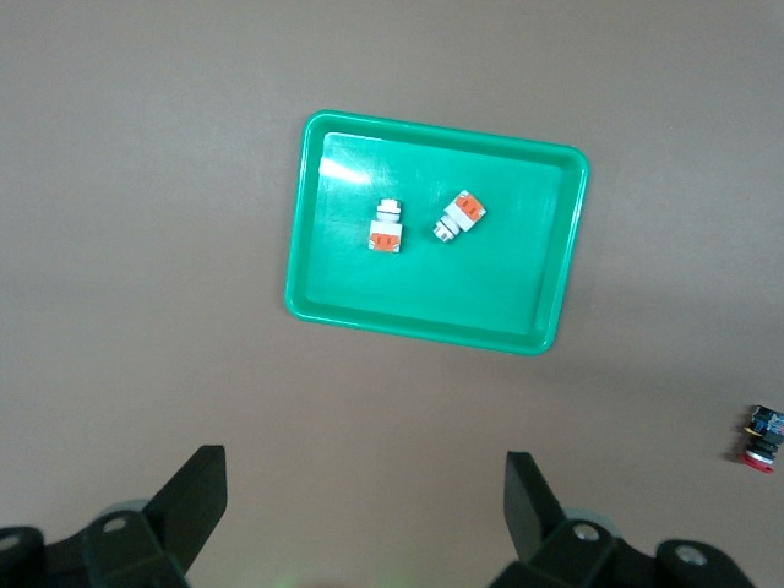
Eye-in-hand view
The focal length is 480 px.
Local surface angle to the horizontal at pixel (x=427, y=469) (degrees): 0 deg
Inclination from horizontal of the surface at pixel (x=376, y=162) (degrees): 1 deg
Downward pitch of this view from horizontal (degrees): 80 deg
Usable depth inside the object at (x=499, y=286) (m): 0.023 m
